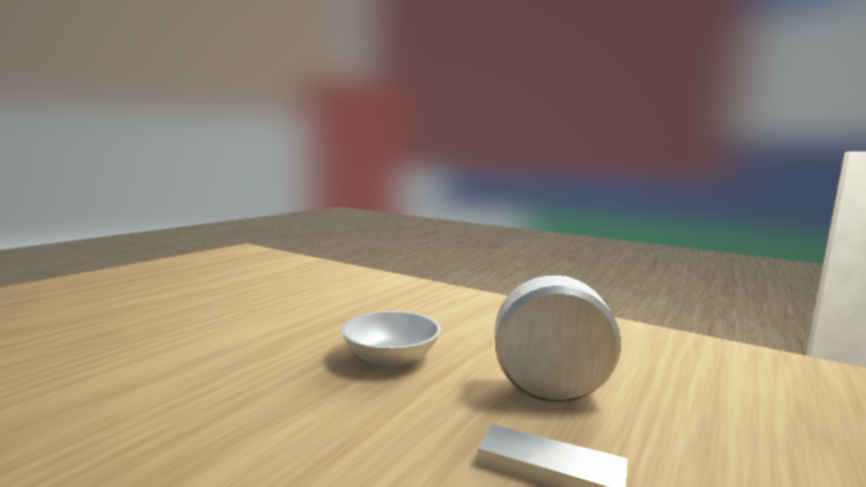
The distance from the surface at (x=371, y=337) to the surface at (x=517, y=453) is 7 inches.
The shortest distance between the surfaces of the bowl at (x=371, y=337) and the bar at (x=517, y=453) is 4 inches.
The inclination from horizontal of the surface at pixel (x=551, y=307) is 90 degrees.
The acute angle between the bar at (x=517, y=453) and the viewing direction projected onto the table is 66 degrees.
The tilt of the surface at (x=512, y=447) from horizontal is 0 degrees.
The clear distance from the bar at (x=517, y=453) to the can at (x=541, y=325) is 2 inches.
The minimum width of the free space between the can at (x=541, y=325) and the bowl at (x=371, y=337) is 2 inches.
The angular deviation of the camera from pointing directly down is 79 degrees.
